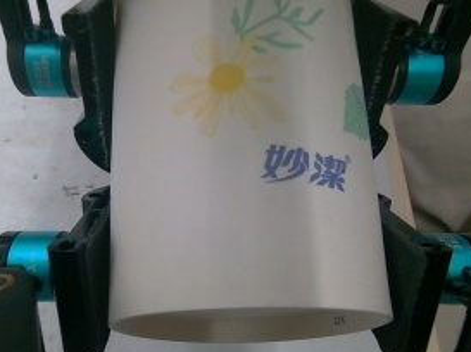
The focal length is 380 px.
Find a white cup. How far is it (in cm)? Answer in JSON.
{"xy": [247, 247], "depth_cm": 5.4}
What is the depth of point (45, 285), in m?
0.073
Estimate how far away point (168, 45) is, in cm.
6.5
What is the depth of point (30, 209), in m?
0.187
